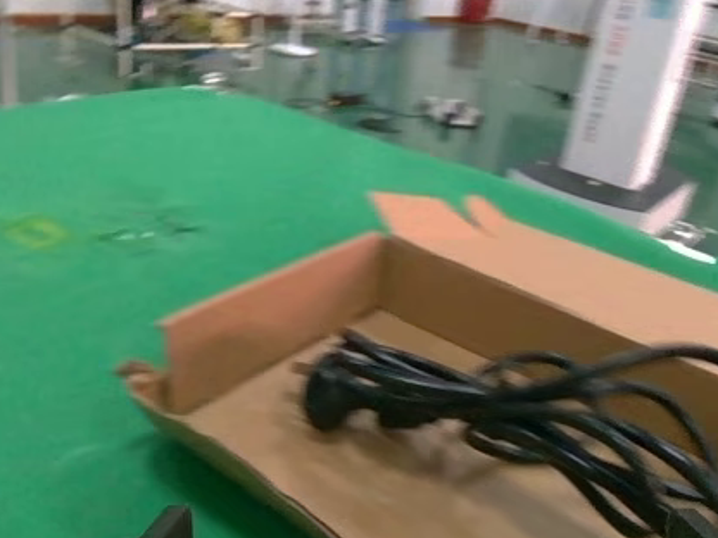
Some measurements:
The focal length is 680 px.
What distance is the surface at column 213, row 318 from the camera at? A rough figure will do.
Judging by eye, the surface at column 213, row 318 is 335mm from the camera.
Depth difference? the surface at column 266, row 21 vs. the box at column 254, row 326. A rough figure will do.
Compared with the box at column 254, row 326, the surface at column 266, row 21 is farther from the lens by 5153mm.
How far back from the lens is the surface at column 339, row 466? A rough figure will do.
In camera coordinates, the surface at column 339, row 466 has a depth of 321mm.
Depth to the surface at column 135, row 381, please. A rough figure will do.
The estimated depth of the surface at column 135, row 381 from the camera is 293mm.
